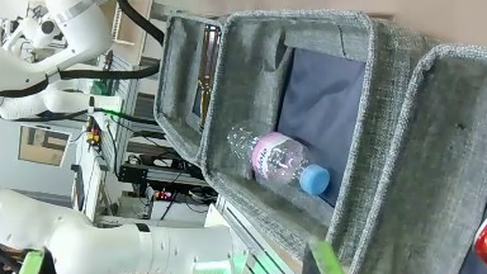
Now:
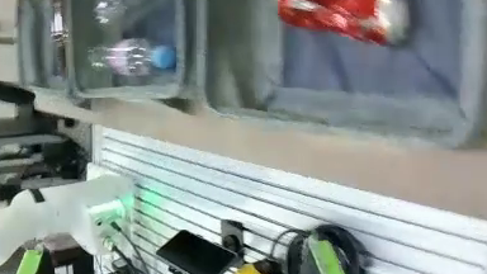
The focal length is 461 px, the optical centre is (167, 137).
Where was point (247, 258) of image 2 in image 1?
out of view
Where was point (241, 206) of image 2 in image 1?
out of view
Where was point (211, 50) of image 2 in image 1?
[369, 248]
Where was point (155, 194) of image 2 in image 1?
[266, 273]
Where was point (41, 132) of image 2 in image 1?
hidden
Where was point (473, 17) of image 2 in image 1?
out of view
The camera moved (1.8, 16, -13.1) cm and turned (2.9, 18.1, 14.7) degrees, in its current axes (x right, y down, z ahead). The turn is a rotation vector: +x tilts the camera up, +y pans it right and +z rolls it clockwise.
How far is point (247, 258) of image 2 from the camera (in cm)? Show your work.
In image 1: out of view, so can't triangulate
Estimated depth ≈ 75.9 cm
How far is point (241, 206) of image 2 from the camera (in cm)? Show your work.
In image 1: out of view, so can't triangulate
Estimated depth ≈ 76.5 cm
